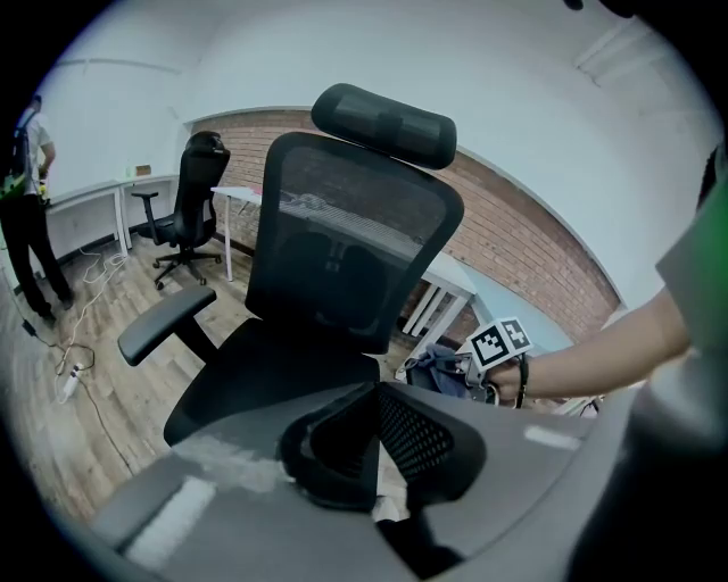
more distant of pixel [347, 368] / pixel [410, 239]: pixel [347, 368]
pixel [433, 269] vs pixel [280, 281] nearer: pixel [280, 281]
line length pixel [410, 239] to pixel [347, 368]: 41.1 cm
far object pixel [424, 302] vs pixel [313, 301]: pixel [424, 302]
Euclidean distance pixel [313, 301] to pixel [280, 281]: 10.5 cm
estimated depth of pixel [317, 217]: 37.5 cm
